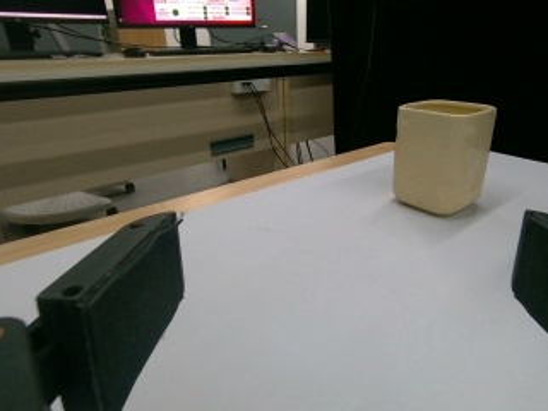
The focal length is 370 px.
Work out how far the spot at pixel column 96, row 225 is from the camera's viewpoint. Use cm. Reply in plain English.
Along the camera's viewing axis, the spot at pixel column 96, row 225 is 45.9 cm out.
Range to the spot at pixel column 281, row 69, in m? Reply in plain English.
From the viewpoint of this photo, the spot at pixel column 281, row 69 is 1.291 m away.
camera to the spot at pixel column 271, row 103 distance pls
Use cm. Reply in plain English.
The spot at pixel column 271, row 103 appears at a camera distance of 164.3 cm.
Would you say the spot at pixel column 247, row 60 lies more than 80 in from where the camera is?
No
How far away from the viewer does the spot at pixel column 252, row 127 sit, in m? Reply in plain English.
From where the picture was taken, the spot at pixel column 252, row 127 is about 1.643 m away.
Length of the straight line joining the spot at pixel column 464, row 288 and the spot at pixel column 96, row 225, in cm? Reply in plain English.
The vector from the spot at pixel column 464, row 288 to the spot at pixel column 96, row 225 has a length of 40.3 cm.
